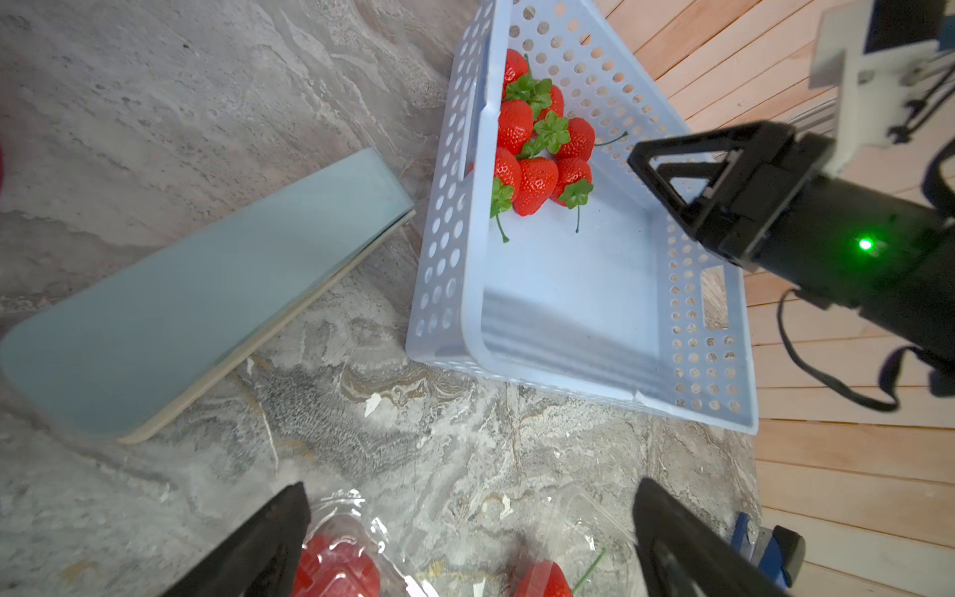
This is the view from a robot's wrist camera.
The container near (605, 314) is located 27 cm from the end effector's fingertips.
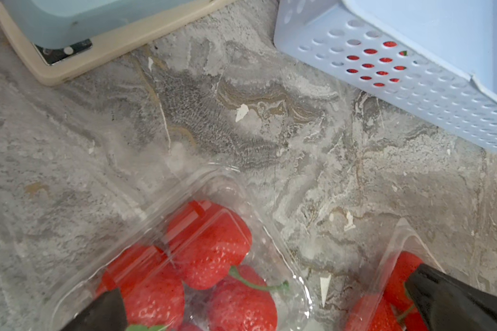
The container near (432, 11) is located 33 cm from the end effector's fingertips.
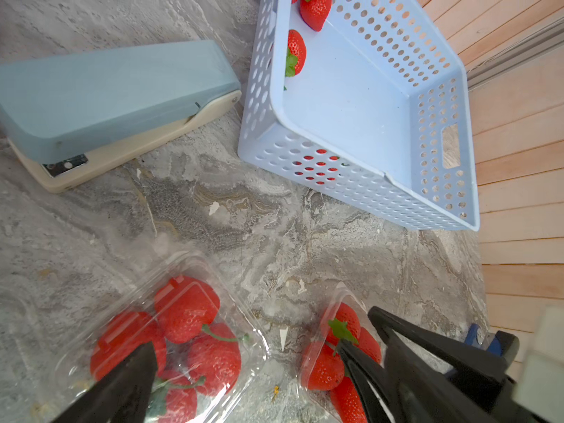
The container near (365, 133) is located 32 cm from the end effector's fingertips.
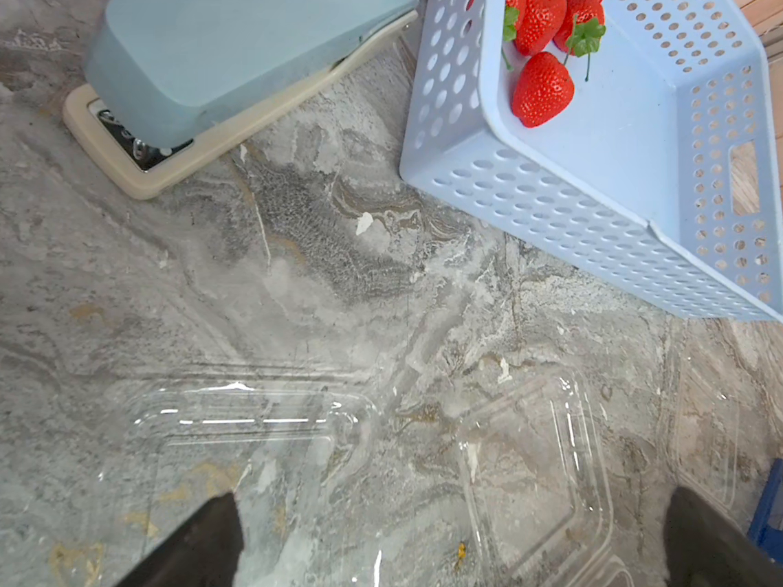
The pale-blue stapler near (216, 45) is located 13 cm from the end effector's fingertips.
